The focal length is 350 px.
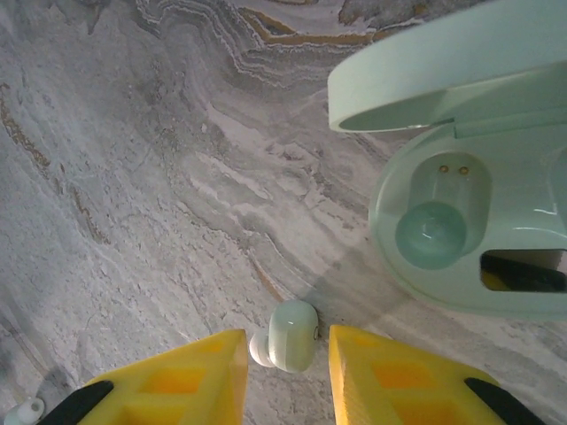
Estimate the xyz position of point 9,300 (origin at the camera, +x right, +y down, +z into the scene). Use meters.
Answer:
(-0.164, 0.052, 0.204)

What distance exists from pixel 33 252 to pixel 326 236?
0.556 feet

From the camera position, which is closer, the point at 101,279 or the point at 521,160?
the point at 521,160

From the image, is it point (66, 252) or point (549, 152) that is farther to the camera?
point (66, 252)

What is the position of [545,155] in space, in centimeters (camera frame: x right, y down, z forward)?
(4.8, -1.1, 6.3)

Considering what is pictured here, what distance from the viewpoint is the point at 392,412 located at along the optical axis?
0.054 meters

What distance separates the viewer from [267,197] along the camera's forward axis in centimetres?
11.2

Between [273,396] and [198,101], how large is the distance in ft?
0.349

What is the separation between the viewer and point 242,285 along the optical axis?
0.397 feet

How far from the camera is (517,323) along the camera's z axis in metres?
0.083

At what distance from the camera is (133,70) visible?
0.134 metres

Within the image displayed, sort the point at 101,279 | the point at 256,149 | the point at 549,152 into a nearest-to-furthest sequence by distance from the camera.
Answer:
the point at 549,152
the point at 256,149
the point at 101,279

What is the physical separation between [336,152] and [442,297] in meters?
0.048

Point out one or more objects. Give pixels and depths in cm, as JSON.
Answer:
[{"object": "marble tabletop", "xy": [133, 177], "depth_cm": 14.1}, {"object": "open mint charging case", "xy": [394, 266], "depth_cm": 7.8}, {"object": "empty round socket", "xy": [432, 232], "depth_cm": 7.3}]

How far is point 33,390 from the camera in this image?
0.668 feet

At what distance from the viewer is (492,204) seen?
0.068 meters

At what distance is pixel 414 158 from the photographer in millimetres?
74

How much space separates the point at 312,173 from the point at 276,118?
0.021 meters
